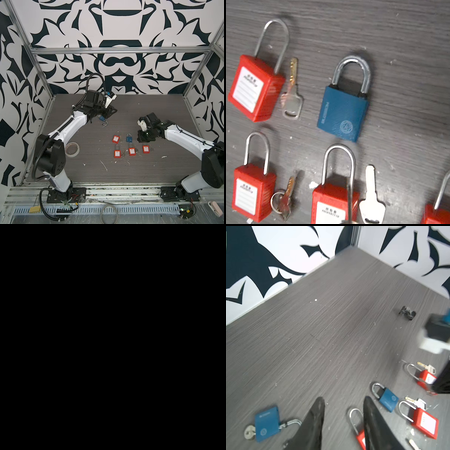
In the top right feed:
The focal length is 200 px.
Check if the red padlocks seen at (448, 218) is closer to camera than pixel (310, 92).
Yes
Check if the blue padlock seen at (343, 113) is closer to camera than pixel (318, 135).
Yes
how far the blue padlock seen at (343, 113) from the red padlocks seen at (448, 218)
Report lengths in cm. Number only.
10.8
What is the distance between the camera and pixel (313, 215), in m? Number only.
0.175
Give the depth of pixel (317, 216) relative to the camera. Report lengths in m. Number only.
0.172
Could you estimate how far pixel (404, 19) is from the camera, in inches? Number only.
5.9
